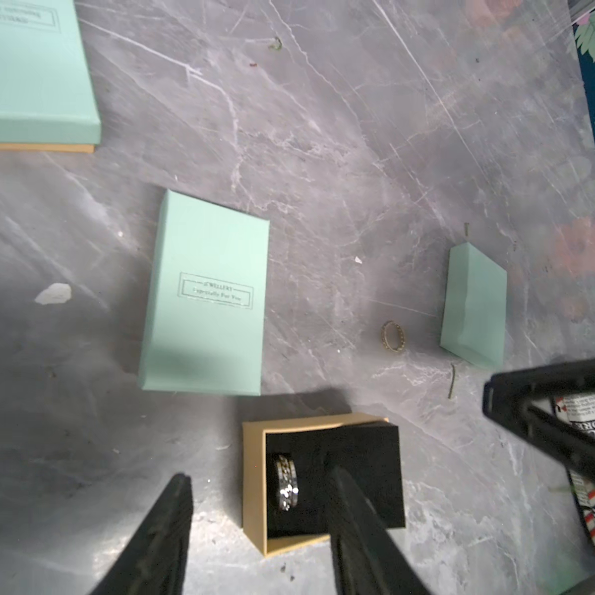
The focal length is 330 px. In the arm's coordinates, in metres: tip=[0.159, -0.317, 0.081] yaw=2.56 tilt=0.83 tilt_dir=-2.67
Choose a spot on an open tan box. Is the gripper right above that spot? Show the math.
Open tan box: at (253, 514)
Where the gripper would land: (193, 446)
Offset right in the image ≈ 0.026 m
Offset up in the image ≈ -0.028 m
Image right, in the arm's axes = (cos(yaw), sin(yaw)) = (cos(2.56), sin(2.56)) = (-0.836, 0.549)
Image up, in the arm's axes = (-sin(yaw), cos(yaw)) = (-0.549, -0.836)
Move = offset right × image right + offset up × image up = 0.026 × (-0.836, 0.549) + (-0.028) × (-0.549, -0.836) = (-0.006, 0.038) m
New position = tip + move = (0.159, -0.317) + (-0.006, 0.038) = (0.153, -0.279) m
Distance to move = √((-0.006)² + 0.038²) = 0.038 m
Lined up (within 0.02 m)? 0.038 ≥ 0.02, so no
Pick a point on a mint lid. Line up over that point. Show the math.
Mint lid: at (473, 309)
Where the gripper would land: (193, 446)
Offset right in the image ≈ 0.203 m
Offset up in the image ≈ 0.076 m
Image right, in the arm's axes = (cos(yaw), sin(yaw)) = (cos(2.56), sin(2.56)) = (-0.836, 0.549)
Image up, in the arm's axes = (-sin(yaw), cos(yaw)) = (-0.549, -0.836)
Move = offset right × image right + offset up × image up = 0.203 × (-0.836, 0.549) + 0.076 × (-0.549, -0.836) = (-0.211, 0.048) m
New position = tip + move = (0.159, -0.317) + (-0.211, 0.048) = (-0.052, -0.269) m
Distance to move = √((-0.211)² + 0.048²) = 0.216 m
Lined up before moving (within 0.02 m)? 0.216 ≥ 0.02, so no
